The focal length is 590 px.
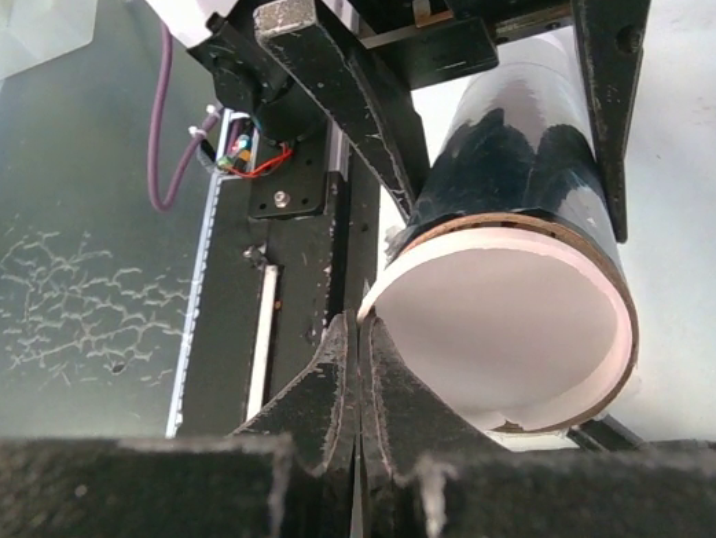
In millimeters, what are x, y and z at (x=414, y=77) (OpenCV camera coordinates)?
(23, -77, 238)

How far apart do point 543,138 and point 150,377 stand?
1.348ft

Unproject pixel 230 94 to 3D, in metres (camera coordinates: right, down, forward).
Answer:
(-0.101, -0.138, 0.465)

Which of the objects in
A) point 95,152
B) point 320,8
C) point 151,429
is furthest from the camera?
point 95,152

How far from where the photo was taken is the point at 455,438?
0.252 feet

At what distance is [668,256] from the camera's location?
40.2 cm

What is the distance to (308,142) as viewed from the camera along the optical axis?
534mm

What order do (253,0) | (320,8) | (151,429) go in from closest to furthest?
(320,8) < (253,0) < (151,429)

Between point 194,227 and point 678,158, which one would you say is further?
point 194,227

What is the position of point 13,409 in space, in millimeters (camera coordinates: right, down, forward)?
(-308, 125, 529)

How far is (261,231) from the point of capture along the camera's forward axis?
517 mm

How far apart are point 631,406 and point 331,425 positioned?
1.140 feet

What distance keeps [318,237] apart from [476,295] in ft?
1.201

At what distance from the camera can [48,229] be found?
23.92 inches

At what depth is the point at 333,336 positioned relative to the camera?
12.6 centimetres

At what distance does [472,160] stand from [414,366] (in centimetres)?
6.0

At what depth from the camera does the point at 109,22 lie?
2.383 feet

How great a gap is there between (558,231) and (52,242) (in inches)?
22.98

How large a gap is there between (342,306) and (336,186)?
0.106 meters

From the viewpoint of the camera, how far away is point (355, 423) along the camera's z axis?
8.4 centimetres

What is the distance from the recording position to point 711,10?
468 mm

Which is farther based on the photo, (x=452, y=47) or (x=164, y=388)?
(x=164, y=388)

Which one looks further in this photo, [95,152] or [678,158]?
[95,152]
